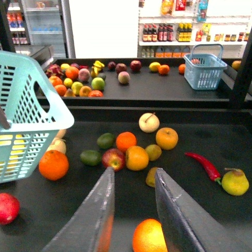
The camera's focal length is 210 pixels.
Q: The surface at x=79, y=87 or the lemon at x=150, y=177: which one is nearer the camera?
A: the lemon at x=150, y=177
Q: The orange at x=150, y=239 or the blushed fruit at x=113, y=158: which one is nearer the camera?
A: the orange
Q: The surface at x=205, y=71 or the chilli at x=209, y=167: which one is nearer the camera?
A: the chilli at x=209, y=167
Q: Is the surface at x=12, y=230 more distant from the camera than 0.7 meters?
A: no
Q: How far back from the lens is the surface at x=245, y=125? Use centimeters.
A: 101.9 centimeters
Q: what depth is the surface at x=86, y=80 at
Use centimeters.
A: 167.3 centimeters
